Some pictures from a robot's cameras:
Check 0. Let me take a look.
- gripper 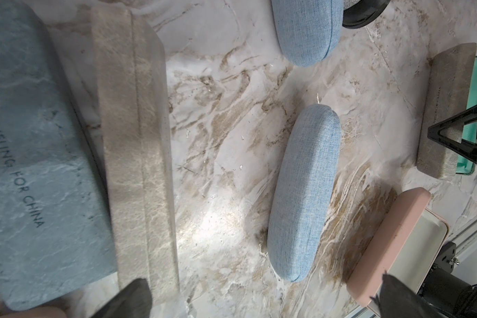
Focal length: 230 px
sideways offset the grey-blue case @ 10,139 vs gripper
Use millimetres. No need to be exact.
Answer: left: 135 mm
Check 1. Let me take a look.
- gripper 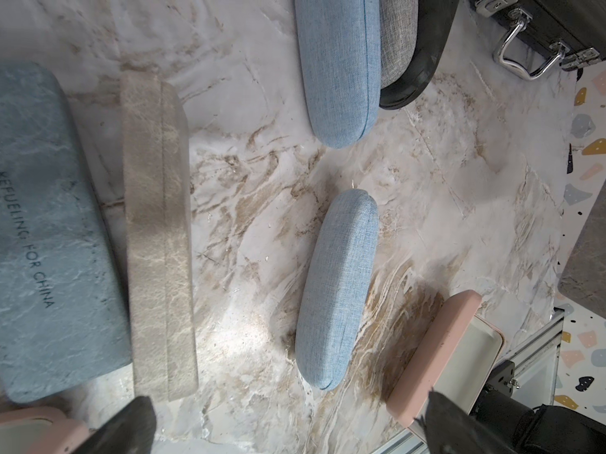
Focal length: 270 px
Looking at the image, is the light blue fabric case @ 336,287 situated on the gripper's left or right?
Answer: right
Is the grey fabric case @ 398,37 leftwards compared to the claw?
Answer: no
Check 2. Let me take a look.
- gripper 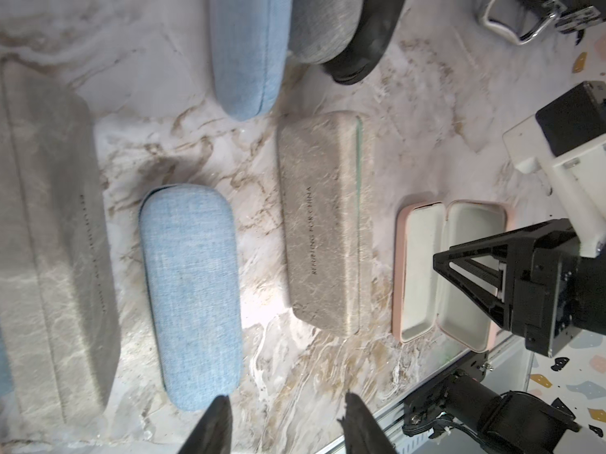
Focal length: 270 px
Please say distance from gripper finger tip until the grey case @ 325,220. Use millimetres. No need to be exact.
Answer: 135 mm
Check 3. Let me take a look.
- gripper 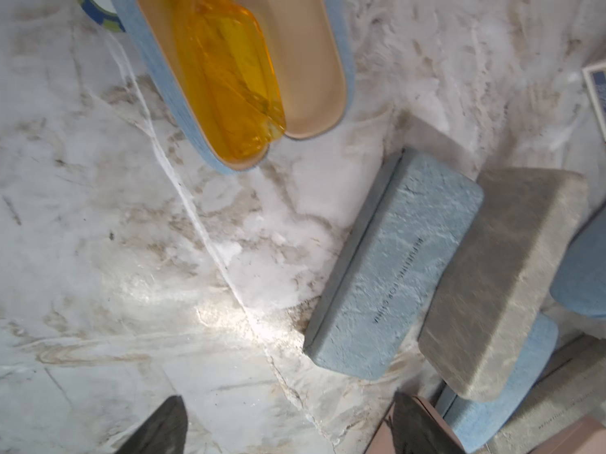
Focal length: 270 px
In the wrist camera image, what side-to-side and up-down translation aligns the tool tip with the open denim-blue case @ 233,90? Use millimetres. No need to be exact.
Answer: left: 32 mm and up: 95 mm
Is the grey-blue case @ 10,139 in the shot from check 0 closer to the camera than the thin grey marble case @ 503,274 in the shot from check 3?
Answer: yes
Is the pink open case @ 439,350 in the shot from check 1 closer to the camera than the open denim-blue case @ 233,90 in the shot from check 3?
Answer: no
